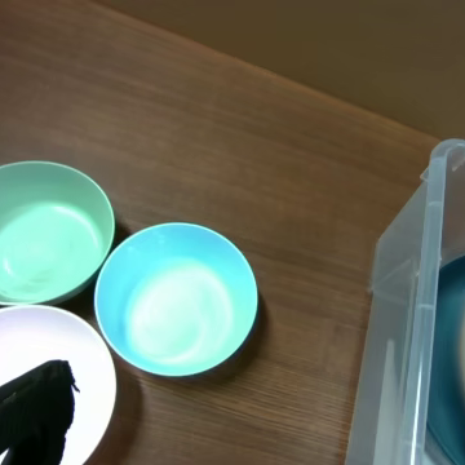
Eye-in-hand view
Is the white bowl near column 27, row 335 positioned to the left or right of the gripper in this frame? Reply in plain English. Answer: Going by the photo, left.
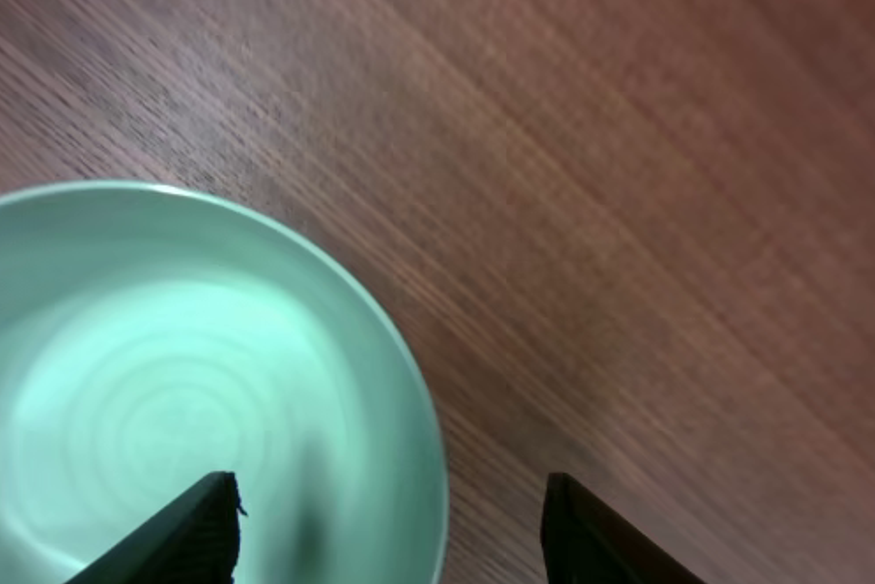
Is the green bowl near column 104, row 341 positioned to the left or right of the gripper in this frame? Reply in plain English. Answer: Going by the photo, left.
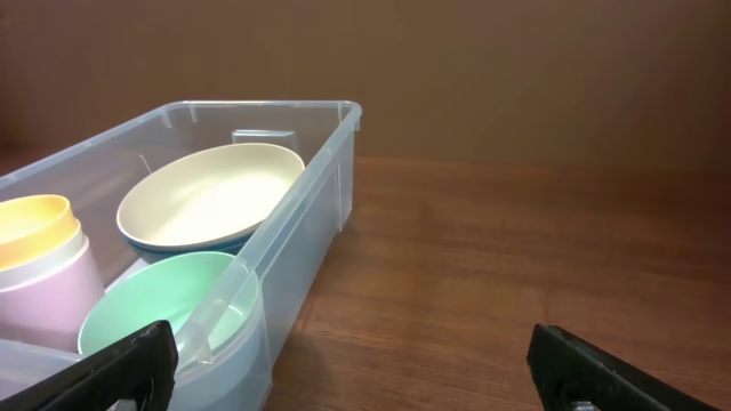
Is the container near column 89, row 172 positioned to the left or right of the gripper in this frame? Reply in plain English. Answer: Going by the photo, left.
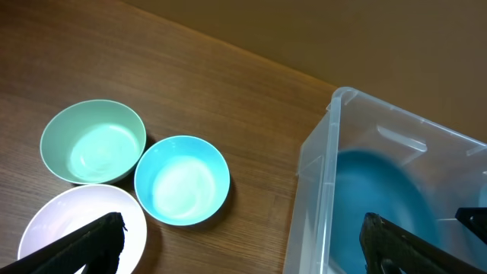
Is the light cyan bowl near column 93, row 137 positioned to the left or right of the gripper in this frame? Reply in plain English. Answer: Going by the photo, left.
